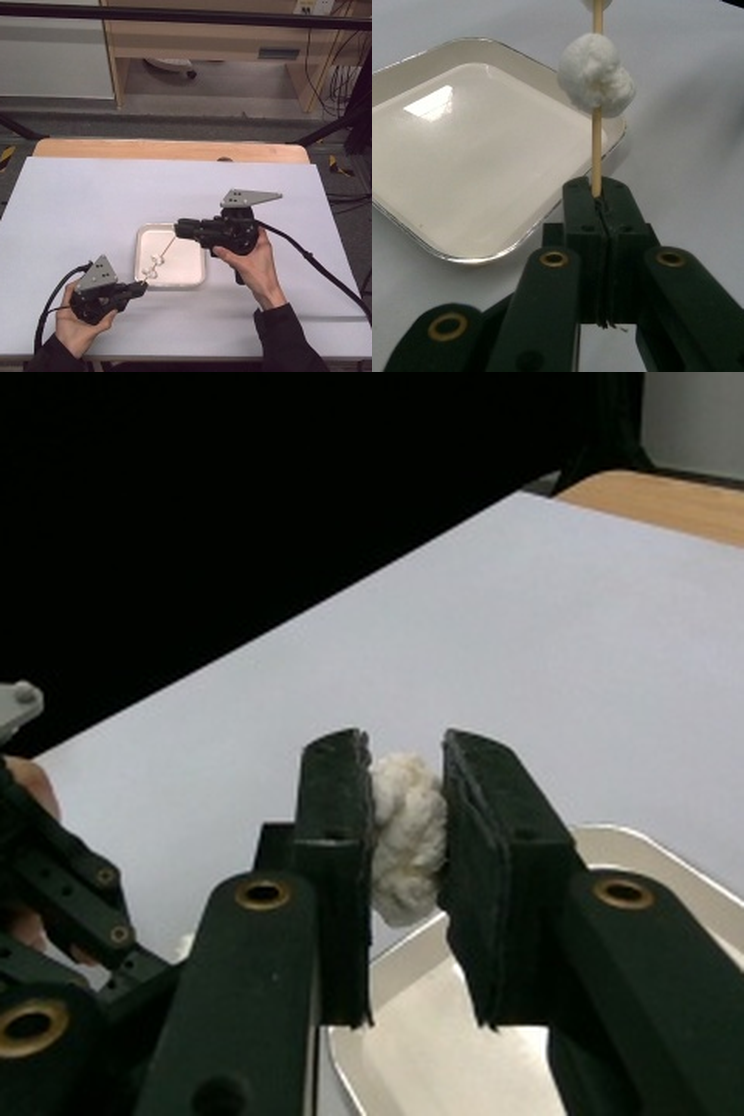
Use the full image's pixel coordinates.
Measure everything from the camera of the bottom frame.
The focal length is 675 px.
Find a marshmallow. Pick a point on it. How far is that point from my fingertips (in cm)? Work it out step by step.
Where the fingertips would meet: at (398, 795), depth ≈ 11.2 cm
Marshmallow: at (404, 832), depth ≈ 9.4 cm
Forward = object depth - fingertip depth = 9.4 - 11.2 = -1.8 cm
Right of the fingertips ≈ -0.1 cm
Down from the fingertips ≈ 0.4 cm
Distance = √(forward² + right² + down²) = √((-1.8)² + (-0.1)² + 0.4²) = 1.8 cm
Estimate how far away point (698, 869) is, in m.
0.251
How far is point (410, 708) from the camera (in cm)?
41.4
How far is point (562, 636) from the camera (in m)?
0.421
